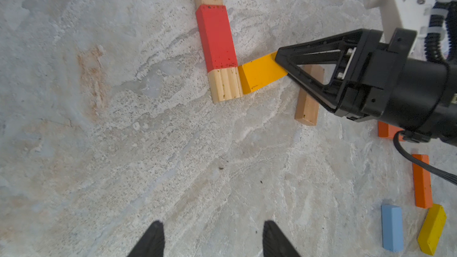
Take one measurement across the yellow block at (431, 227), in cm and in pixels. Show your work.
True size ≈ 9.4 cm
Edge pixels: (423, 252), (440, 205)
Apparent size = √((440 − 423)² + (252 − 205)²) = 50 px
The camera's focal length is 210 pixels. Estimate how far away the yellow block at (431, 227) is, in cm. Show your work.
Distance from the camera = focal length × true size / apparent size = 210 × 9.4 / 50 = 39.5 cm
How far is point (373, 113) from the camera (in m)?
0.165
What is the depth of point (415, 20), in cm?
18.1
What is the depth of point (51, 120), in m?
0.151
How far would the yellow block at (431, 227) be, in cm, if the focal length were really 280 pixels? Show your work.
Distance from the camera = focal length × true size / apparent size = 280 × 9.4 / 50 = 52.6 cm
